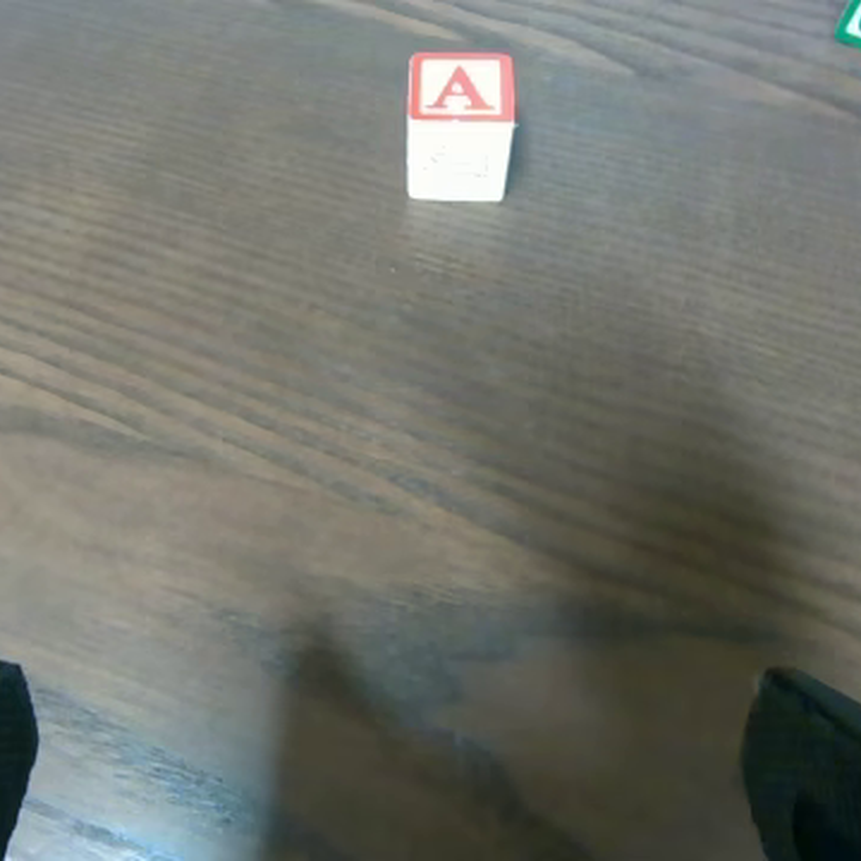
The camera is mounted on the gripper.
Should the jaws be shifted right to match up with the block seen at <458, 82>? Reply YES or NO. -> YES.
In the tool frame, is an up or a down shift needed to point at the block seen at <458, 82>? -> It's up in the gripper's frame.
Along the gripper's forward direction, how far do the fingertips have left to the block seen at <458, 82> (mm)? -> It's 173 millimeters.
